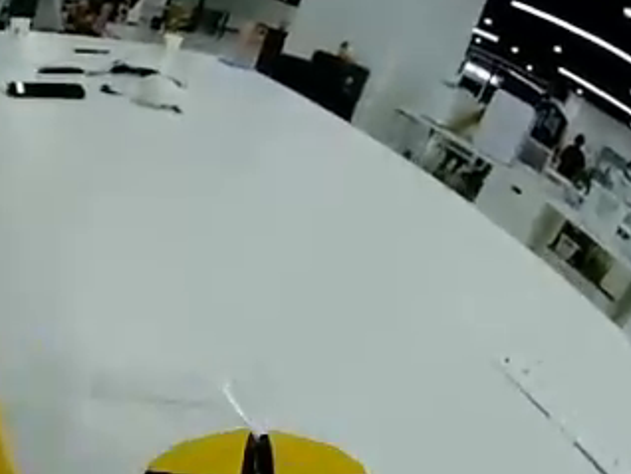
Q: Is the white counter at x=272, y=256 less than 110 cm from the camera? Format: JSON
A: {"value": true}
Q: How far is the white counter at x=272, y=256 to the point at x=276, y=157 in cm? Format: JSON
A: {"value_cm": 36}
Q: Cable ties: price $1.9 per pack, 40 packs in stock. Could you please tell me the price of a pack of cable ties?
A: A pack of cable ties costs $1.9.
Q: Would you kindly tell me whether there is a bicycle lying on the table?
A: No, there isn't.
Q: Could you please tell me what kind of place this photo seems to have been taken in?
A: It looks like a large indoor workspace with desks and long strip lights on a dark ceiling.
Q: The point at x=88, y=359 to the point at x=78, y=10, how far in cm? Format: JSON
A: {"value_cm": 478}
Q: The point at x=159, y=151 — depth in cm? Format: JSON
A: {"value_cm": 63}
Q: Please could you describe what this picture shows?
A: A tilted view across a big white table with a few dark items at its far left, a yellow rounded shape with a dark tip at the bottom edge, and a room with desks and a person in the background.
